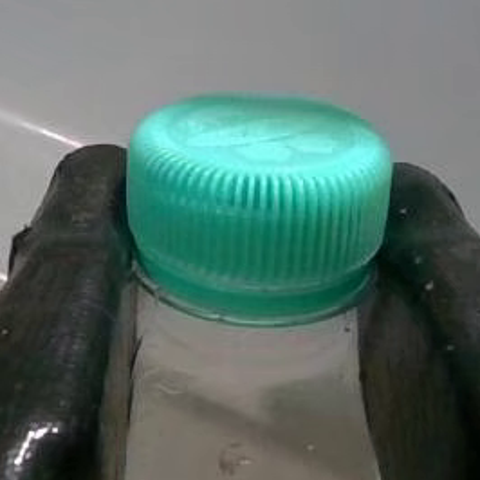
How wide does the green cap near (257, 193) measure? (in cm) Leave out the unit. 2.7
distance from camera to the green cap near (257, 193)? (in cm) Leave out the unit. 7.1
